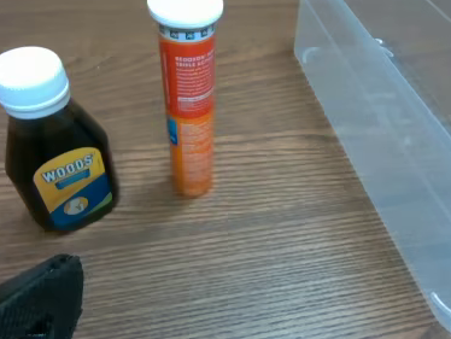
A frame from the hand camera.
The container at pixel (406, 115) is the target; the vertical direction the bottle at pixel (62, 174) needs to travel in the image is up.
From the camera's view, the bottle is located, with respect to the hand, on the left.
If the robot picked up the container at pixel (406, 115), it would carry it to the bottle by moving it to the left in the frame.
